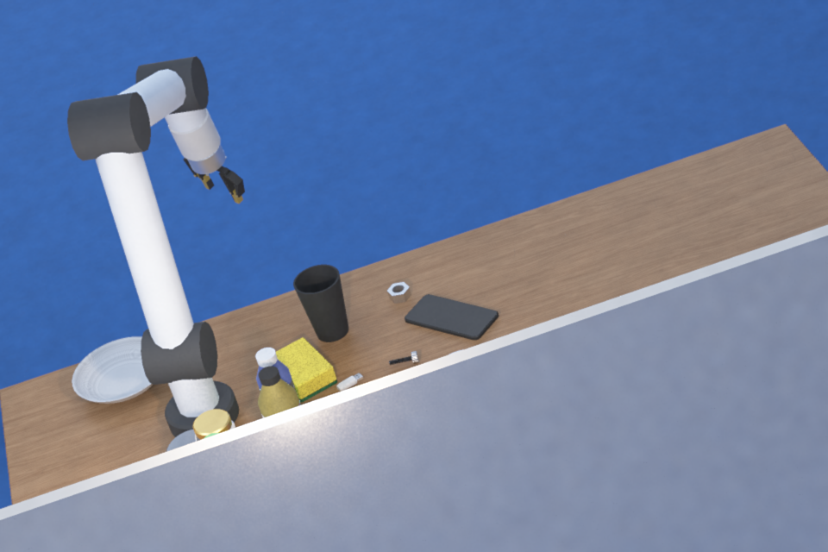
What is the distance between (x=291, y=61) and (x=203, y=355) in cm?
261.5

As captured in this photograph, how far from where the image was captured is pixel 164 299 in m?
2.700

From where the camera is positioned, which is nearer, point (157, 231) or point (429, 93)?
point (157, 231)

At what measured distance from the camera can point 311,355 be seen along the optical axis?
2.870 meters

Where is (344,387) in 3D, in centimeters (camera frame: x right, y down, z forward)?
(-10.7, 17.2, 283.3)

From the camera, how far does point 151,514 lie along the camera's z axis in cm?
227.4

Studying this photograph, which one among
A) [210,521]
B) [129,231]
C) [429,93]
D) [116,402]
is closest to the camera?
[210,521]

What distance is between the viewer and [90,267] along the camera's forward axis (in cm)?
463.0

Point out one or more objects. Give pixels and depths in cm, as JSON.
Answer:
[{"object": "sponge", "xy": [307, 368], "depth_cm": 284.6}, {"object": "USB stick", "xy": [349, 382], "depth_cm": 283.7}]

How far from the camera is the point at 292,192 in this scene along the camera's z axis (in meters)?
4.700

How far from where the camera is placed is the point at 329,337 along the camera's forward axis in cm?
293.6

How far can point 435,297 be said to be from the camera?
296.4 cm

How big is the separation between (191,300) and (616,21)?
1455 mm

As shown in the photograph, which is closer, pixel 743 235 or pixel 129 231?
pixel 129 231

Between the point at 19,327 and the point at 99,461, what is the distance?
1733 mm

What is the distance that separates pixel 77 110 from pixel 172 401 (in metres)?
0.518

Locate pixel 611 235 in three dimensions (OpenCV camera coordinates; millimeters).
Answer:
(322, -66, 3004)

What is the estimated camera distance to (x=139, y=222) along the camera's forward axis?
2.641 m
